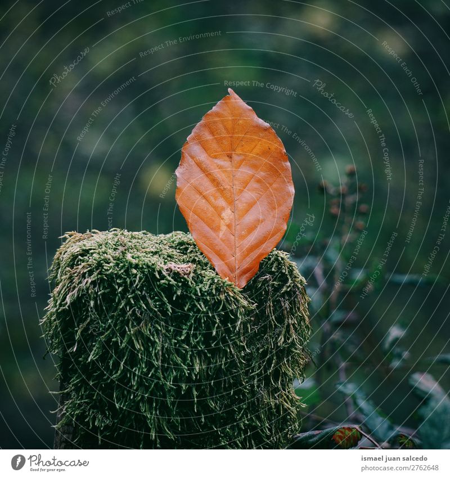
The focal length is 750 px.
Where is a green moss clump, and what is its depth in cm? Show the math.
Position in the image: (174, 346)
Opposite edges: (48, 310), (300, 375)
Apparent size = √((300 - 48)² + (375 - 310)²) = 260 px
Actual size ≈ 10.4 cm
Distance = focal length × actual size / apparent size = 750 × 10.4 / 260 = 30.0 cm
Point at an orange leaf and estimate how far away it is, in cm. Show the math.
Position in the image: (235, 189)
Opposite edges: (228, 89), (240, 287)
Apparent size = √((240 - 228)² + (287 - 89)²) = 198 px
Actual size ≈ 8.3 cm
Distance = focal length × actual size / apparent size = 750 × 8.3 / 198 = 31.4 cm
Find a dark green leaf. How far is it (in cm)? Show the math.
Position in the image: (329, 438)
Opposite edges: (292, 446), (361, 435)
Apparent size = √((361 - 292)² + (446 - 435)²) = 70 px
Actual size ≈ 3.2 cm
Distance = focal length × actual size / apparent size = 750 × 3.2 / 70 = 34.3 cm
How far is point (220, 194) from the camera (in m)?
0.320
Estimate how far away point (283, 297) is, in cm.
31.5
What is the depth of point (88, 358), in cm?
29.7
